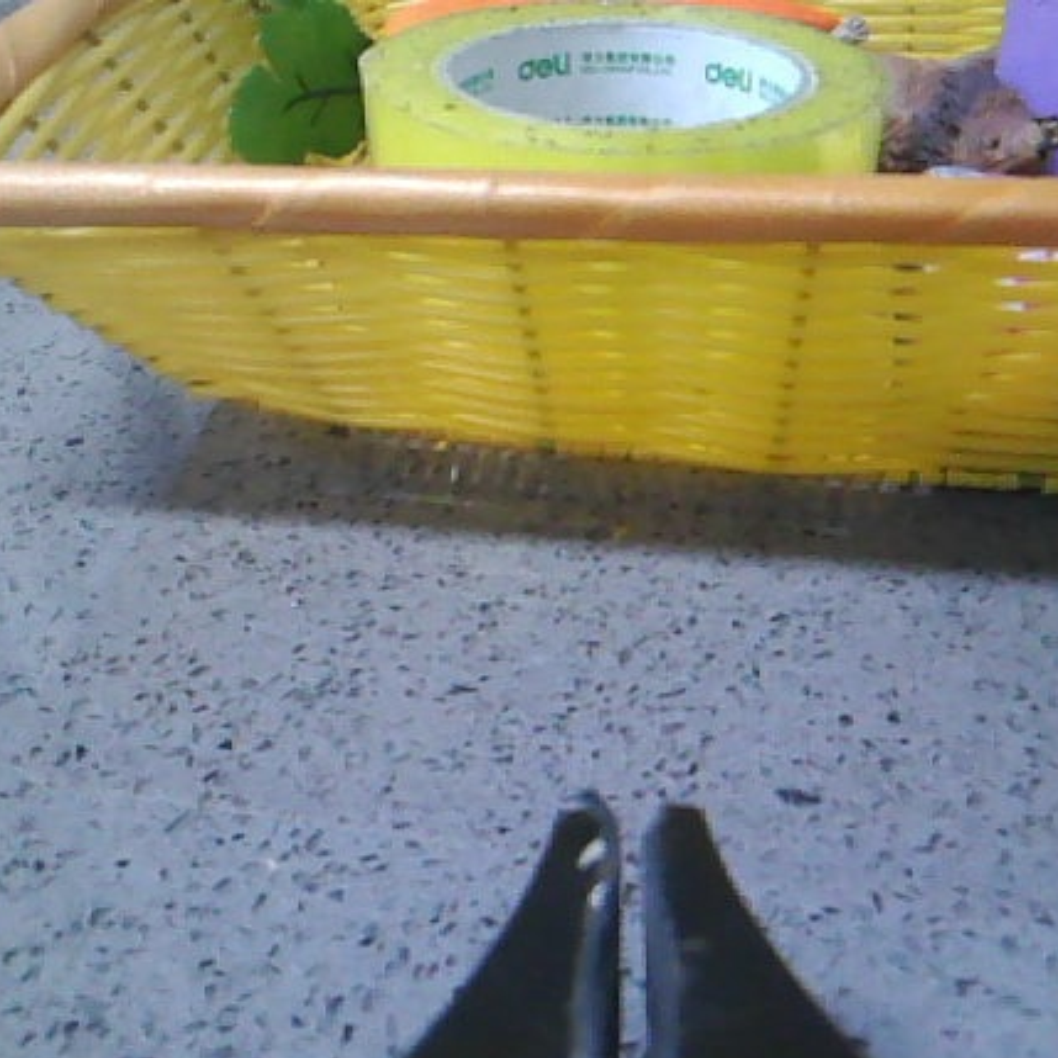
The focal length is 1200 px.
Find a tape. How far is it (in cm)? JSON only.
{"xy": [593, 87], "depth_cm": 30.2}
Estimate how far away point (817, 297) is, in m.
0.184
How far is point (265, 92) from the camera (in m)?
0.312
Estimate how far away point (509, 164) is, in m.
0.226
